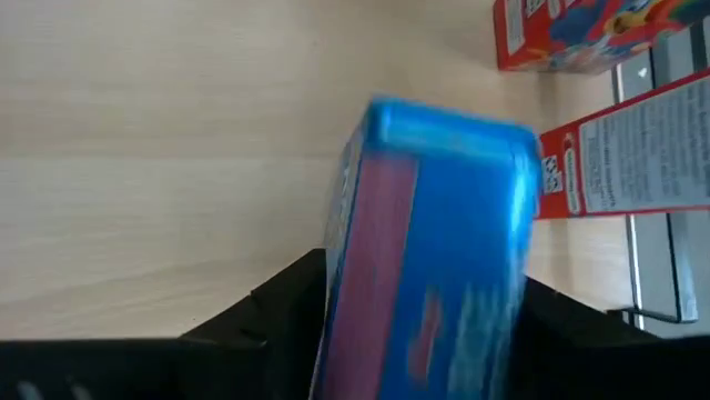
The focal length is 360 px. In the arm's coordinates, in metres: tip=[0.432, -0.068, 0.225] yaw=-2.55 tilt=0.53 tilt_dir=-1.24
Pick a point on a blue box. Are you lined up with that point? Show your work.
Blue box: at (433, 245)
Where the gripper would land: (397, 262)
Error right in the image ≈ -0.005 m (as if seen from straight overhead; perspective puts the point's pixel right of the landing spot)
Error up in the image ≈ 0.003 m
Image right, in the arm's axes = (cos(yaw), sin(yaw)) = (cos(-2.55), sin(-2.55)) = (-0.830, -0.558)
Image up, in the arm's axes = (-sin(yaw), cos(yaw)) = (0.558, -0.830)
Move = error right · image right + error up · image up = -0.005 · (-0.830, -0.558) + 0.003 · (0.558, -0.830) = (0.006, 0.000) m
Target = tip + move = (0.432, -0.068) + (0.006, 0.000) = (0.438, -0.068) m
Distance to move = √(0.006² + 0.000²) = 0.006 m
Lined up (within 0.02 m)? 0.006 < 0.02, so yes
